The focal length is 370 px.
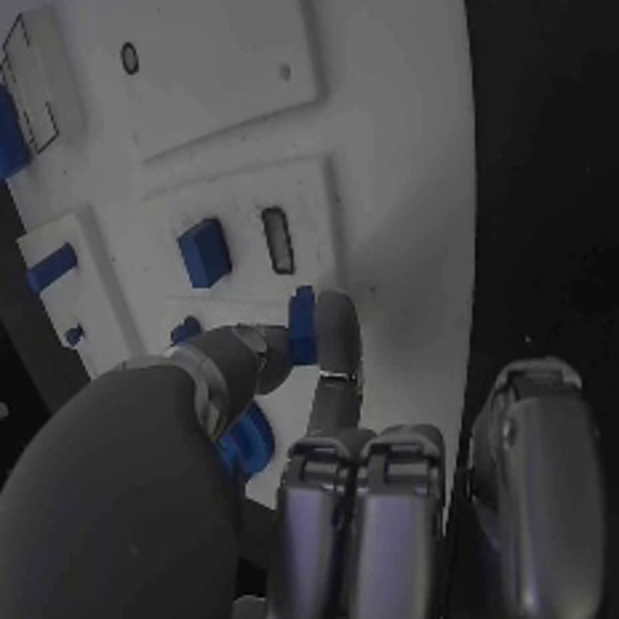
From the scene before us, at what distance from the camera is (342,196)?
144 millimetres

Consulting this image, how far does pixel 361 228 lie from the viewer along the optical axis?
0.146 metres

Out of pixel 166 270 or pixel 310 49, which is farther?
pixel 166 270

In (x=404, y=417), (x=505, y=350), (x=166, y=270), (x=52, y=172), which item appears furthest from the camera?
(x=52, y=172)

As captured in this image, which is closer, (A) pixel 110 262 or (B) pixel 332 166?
(B) pixel 332 166

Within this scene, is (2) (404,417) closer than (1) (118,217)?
Yes

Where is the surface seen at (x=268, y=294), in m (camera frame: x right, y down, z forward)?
(-0.019, -0.006, 0.172)

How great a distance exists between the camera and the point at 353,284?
0.518ft

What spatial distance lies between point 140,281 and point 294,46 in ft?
0.560

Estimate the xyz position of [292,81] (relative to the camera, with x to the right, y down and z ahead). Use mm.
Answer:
(-5, -66, 125)

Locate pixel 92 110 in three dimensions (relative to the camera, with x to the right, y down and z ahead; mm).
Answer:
(-127, -103, 189)

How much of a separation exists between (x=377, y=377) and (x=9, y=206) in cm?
42.4

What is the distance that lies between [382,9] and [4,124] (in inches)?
11.28

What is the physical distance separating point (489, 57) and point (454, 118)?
0.020 meters

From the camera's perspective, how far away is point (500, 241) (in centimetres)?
12.4

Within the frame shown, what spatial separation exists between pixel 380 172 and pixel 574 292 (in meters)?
0.078

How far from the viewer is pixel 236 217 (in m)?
0.162

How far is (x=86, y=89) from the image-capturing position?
183mm

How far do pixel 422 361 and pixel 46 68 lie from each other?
24.6 cm

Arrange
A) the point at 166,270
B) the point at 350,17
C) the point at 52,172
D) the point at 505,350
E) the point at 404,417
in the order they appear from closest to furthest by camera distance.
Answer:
the point at 350,17 < the point at 505,350 < the point at 404,417 < the point at 166,270 < the point at 52,172

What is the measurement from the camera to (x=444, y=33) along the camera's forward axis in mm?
103

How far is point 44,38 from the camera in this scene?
0.166 metres

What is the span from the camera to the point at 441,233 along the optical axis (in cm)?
13.0
